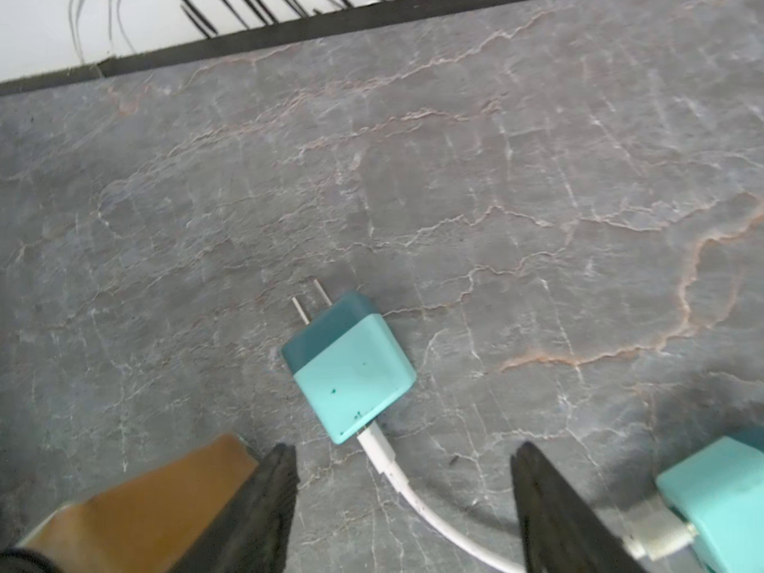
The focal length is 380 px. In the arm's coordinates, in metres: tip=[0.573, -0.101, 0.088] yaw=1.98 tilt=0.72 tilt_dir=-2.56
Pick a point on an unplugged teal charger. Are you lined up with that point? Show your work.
Unplugged teal charger: at (349, 365)
Going straight down, the gripper lands at: (427, 401)
Error right in the image ~ -0.029 m
Error up in the image ~ 0.016 m
Image right, in the arm's axes = (cos(yaw), sin(yaw)) = (cos(1.98), sin(1.98)) = (-0.398, 0.917)
Image up, in the arm's axes = (-sin(yaw), cos(yaw)) = (-0.917, -0.398)
Move = error right * image right + error up * image up = -0.029 * (-0.398, 0.917) + 0.016 * (-0.917, -0.398) = (-0.003, -0.033) m
New position = tip + move = (0.573, -0.101) + (-0.003, -0.033) = (0.570, -0.134) m
Length of the move = sqrt((-0.003)**2 + (-0.033)**2) = 0.033 m
Lined up (within 0.02 m)? 0.033 >= 0.02, so no
